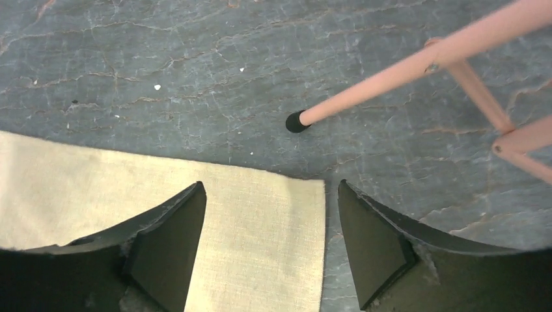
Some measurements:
Does the beige napkin at (75, 188) lie on the left-hand or right-hand side of the gripper?
left
How far ahead of the fingertips is the beige napkin at (75, 188), measured along the gripper's pointing direction? [cm] A rough figure will do.
8cm
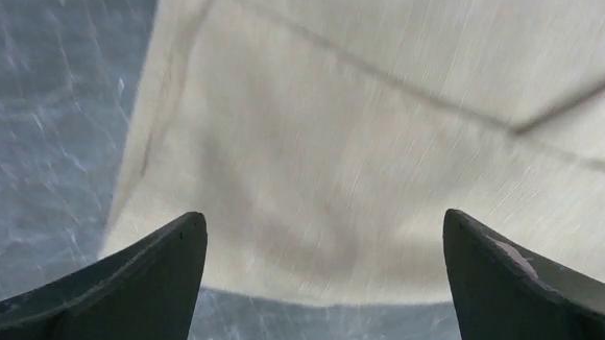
Does the cloth at (387, 83) lie on the left-hand or right-hand side of the gripper?
right
How far ahead of the fingertips is the cloth at (387, 83), measured along the gripper's pointing direction? [cm] A rough figure will do.
9cm
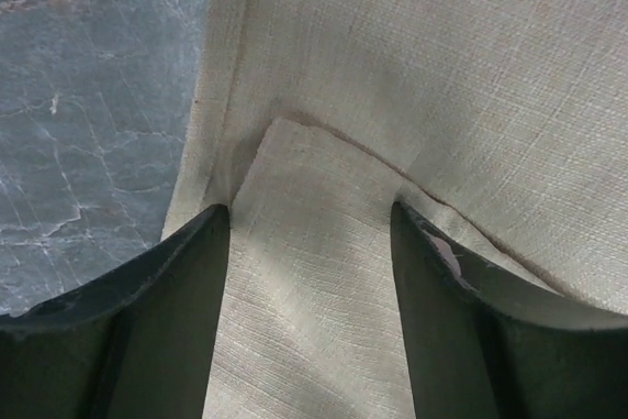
Does the cloth at (514, 36) lie on the left-hand or right-hand side of the gripper?
right
How far ahead of the fingertips is the cloth at (514, 36), measured along the gripper's pointing direction? [cm] A rough figure will do.
2cm
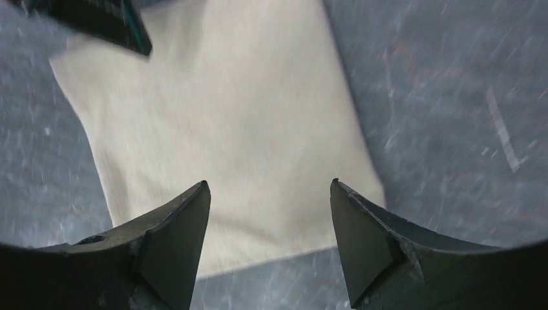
Does the beige napkin at (227, 112) lie on the left-hand or right-hand side of the gripper?
left
How far ahead of the fingertips is the beige napkin at (227, 112), measured along the gripper's pointing direction? [cm] A rough figure will do.
11cm
